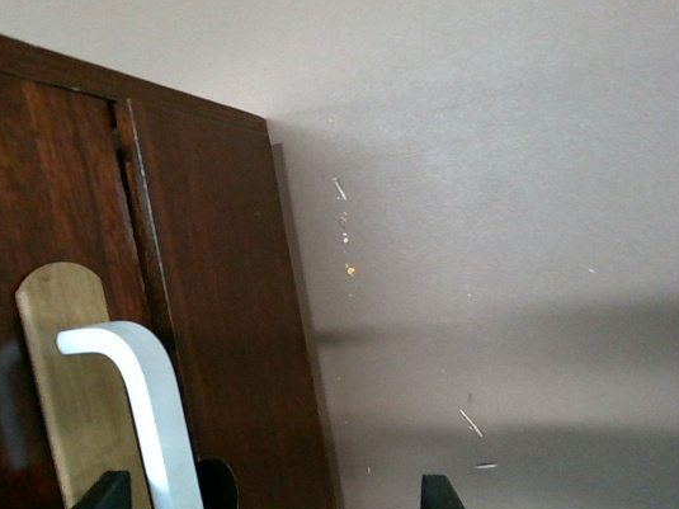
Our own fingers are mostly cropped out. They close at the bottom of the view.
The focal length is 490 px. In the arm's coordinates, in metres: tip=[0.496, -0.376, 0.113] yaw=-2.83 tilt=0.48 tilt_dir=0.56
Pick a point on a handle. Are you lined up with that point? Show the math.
Handle: pixel (159, 447)
Spot straight below the gripper: (389, 369)
Gap right in the picture ≈ -0.018 m
Gap up in the picture ≈ 0.026 m (as if seen from straight overhead; perspective puts the point's pixel below the landing spot)
Picture right, in the arm's axes = (cos(yaw), sin(yaw)) = (cos(-2.83), sin(-2.83)) = (-0.952, -0.307)
Picture up, in the arm's axes = (-sin(yaw), cos(yaw)) = (0.307, -0.952)
Move = gap right * picture right + gap up * picture up = -0.018 * (-0.952, -0.307) + 0.026 * (0.307, -0.952) = (0.025, -0.019) m
Goal = tip + move = (0.496, -0.376) + (0.025, -0.019) = (0.521, -0.395) m
Length of the move = sqrt(0.025^2 + (-0.019)^2) = 0.031 m
Lined up (within 0.02 m)? 0.031 >= 0.02, so no
